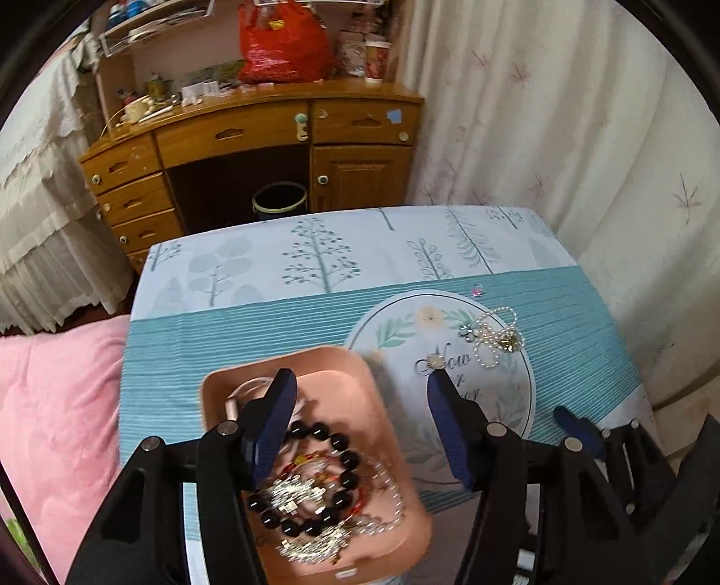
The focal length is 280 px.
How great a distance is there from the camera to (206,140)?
2.071ft

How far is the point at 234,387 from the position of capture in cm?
20.1

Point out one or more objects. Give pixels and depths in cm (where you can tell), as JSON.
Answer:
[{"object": "pink tray", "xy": [360, 383]}, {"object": "black bead bracelet", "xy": [333, 482]}, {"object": "tiny pink stud", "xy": [476, 290], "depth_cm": 30.8}, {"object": "round mat", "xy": [405, 324], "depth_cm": 27.5}, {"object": "small brooch", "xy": [432, 361], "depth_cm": 25.3}, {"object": "pearl necklace", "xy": [493, 335]}]

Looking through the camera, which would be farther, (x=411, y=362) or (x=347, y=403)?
(x=411, y=362)

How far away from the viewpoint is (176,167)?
0.707 m

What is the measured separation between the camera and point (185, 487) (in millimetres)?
163

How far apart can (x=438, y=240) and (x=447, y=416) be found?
30.3 centimetres

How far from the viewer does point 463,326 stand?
27.9 centimetres

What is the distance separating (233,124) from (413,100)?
542 mm

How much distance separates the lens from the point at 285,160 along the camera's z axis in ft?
3.467

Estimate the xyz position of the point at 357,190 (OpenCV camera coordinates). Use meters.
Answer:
(-0.005, -0.401, 0.915)

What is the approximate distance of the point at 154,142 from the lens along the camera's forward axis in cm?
56.2

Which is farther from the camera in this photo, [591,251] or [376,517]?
[591,251]

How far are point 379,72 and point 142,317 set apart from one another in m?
1.015

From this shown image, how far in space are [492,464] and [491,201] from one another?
68.1 cm

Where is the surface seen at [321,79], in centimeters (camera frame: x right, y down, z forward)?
(-12.9, -77.6, 71.5)

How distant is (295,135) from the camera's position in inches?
27.74

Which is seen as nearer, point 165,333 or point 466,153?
point 165,333
